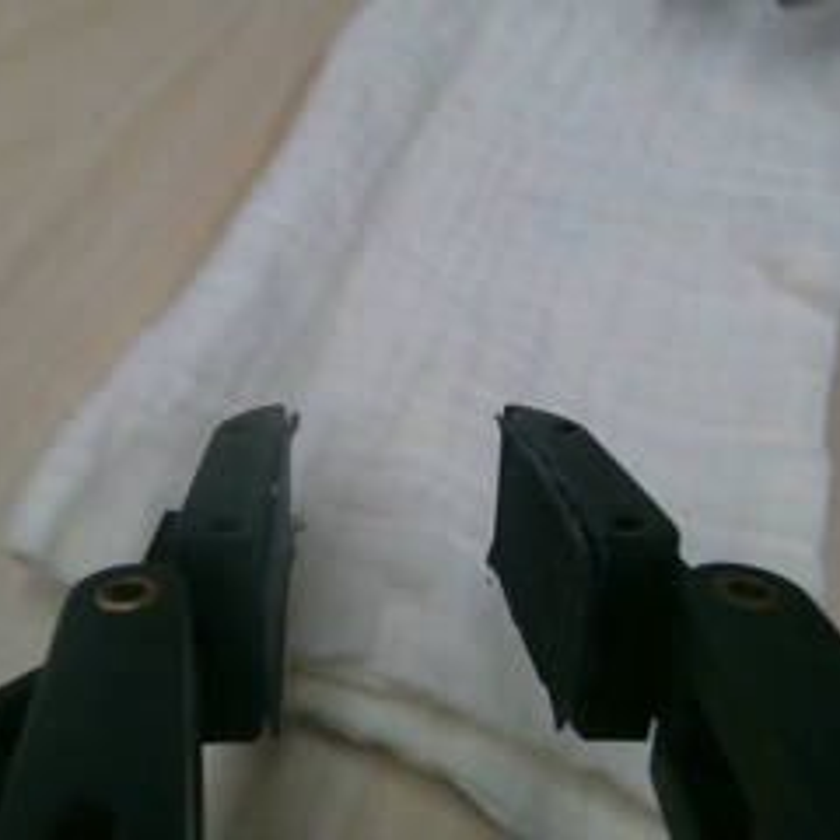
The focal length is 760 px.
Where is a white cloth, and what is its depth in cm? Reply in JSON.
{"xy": [551, 218], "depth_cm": 19.0}
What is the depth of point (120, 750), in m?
0.051
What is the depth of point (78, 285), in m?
0.163
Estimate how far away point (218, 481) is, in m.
0.084
